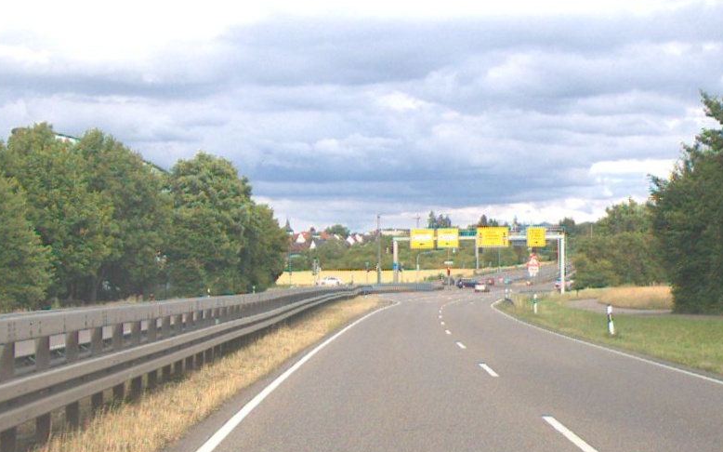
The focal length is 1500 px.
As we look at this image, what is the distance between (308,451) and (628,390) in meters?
9.53

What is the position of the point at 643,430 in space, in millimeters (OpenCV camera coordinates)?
(3011, 2076, 15835)

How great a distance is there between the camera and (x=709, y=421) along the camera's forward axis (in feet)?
55.5

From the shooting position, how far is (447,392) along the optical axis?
21445 millimetres

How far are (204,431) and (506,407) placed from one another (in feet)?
15.5

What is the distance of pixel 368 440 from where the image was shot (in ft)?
48.3

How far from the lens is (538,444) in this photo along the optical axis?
565 inches

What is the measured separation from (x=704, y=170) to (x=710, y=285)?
18.8ft

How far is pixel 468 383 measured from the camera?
23.7m

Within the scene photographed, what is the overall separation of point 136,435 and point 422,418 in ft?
14.0

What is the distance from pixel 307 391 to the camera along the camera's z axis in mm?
21471

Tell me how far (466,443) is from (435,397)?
569 cm

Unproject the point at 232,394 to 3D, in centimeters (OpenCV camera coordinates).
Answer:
(-170, 213, 1996)

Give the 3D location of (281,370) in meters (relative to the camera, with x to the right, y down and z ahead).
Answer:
(-1.43, 2.45, 26.61)

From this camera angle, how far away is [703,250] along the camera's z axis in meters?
64.7

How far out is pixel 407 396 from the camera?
2055 cm

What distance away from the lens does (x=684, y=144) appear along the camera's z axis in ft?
203
